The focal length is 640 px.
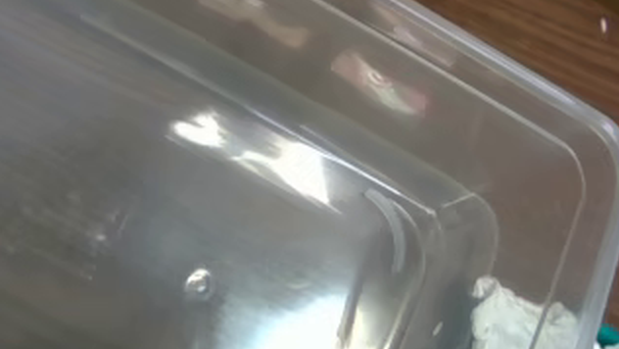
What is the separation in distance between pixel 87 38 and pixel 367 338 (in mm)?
180

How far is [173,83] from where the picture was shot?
0.924 feet

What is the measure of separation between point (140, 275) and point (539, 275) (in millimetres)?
180

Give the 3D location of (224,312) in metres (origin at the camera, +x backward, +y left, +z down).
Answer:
(-0.264, 0.036, 0.058)

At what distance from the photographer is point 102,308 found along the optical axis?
249mm

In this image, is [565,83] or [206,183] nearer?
[206,183]

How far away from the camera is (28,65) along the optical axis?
0.264 metres

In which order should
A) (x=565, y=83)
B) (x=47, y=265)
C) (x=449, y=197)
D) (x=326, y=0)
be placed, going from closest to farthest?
(x=326, y=0) → (x=47, y=265) → (x=449, y=197) → (x=565, y=83)

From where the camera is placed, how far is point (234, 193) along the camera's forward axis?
10.93 inches

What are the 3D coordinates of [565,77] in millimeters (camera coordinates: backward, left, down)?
(-348, -126, -47)

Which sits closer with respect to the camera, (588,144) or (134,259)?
(588,144)

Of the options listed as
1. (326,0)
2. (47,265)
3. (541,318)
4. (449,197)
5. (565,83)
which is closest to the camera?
(326,0)

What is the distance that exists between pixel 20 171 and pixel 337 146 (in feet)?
0.456

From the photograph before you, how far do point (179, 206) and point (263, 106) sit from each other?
0.059 m

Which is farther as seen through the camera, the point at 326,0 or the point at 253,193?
the point at 253,193

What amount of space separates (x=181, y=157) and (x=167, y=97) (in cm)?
2.8

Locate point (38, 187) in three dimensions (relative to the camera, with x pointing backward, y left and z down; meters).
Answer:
(-0.253, 0.113, 0.005)

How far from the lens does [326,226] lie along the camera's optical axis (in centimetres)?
28.6

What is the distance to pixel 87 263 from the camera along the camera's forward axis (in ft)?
0.825

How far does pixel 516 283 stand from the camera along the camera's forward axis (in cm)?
30.1

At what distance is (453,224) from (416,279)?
3.1 centimetres

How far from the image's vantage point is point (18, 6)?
0.269 meters

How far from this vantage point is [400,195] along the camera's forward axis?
0.299 m
